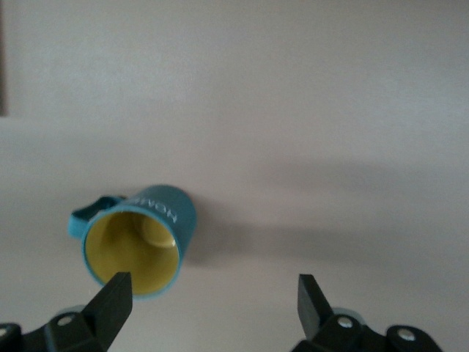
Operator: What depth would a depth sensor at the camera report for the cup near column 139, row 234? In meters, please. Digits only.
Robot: 0.326
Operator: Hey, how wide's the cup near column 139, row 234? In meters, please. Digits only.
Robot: 0.112
